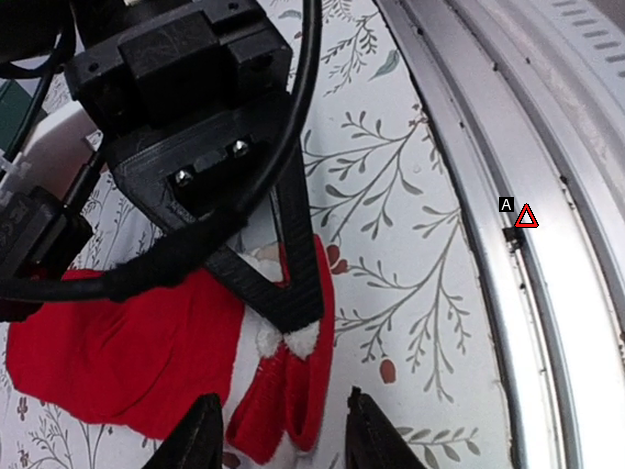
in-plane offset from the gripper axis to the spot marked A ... Right by 90 millimetres and up by 38 millimetres.
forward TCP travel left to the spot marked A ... 46 millimetres.
